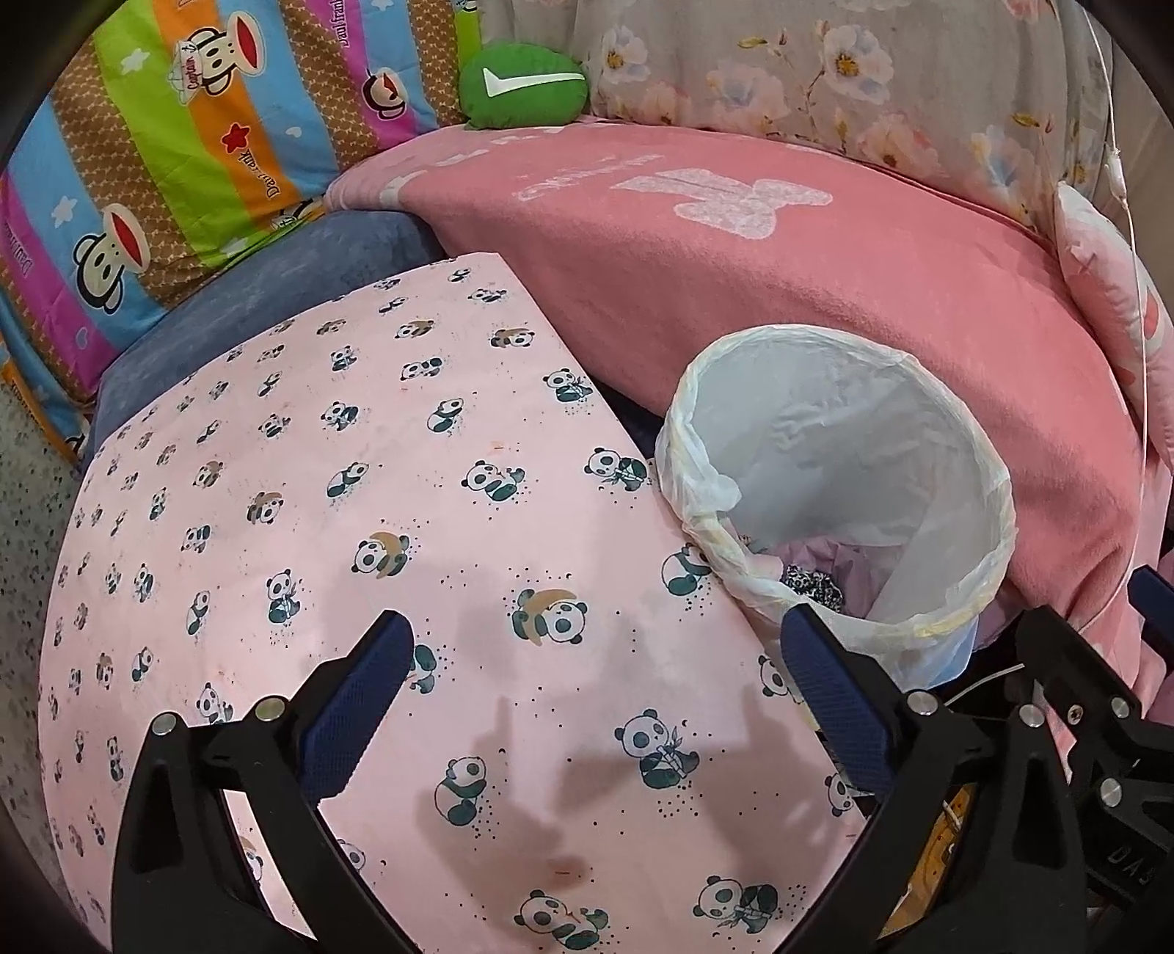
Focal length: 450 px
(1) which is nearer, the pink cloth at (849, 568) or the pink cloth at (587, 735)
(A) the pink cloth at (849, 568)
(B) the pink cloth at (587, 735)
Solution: B
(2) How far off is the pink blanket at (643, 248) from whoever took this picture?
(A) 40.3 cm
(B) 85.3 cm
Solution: A
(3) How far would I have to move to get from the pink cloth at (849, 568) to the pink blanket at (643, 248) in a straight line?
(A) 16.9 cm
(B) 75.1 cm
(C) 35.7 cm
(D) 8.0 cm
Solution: C
